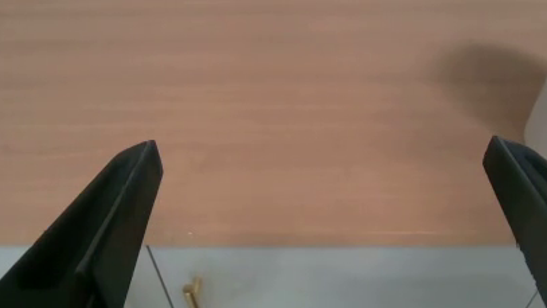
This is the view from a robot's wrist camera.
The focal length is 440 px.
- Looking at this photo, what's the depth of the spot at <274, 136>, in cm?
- 45.6 cm.
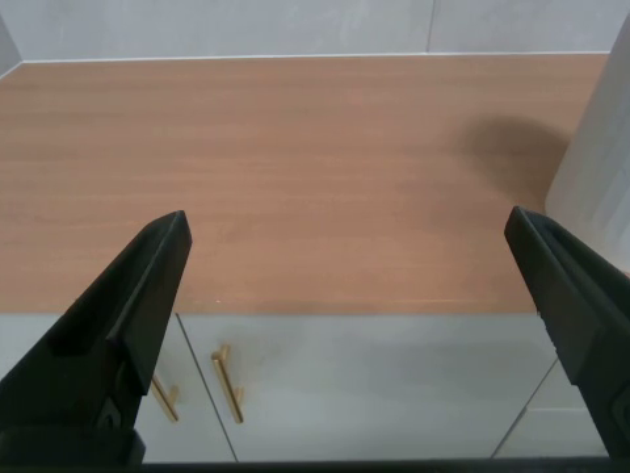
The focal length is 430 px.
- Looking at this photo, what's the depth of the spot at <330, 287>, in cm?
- 37.1 cm.
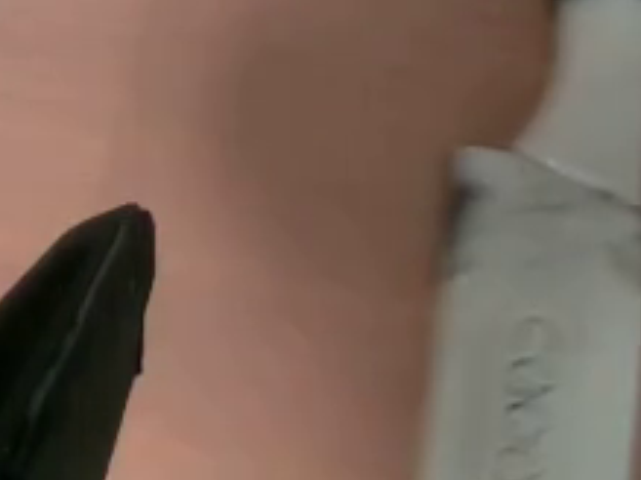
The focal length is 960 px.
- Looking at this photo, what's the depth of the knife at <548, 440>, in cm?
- 19.7 cm.
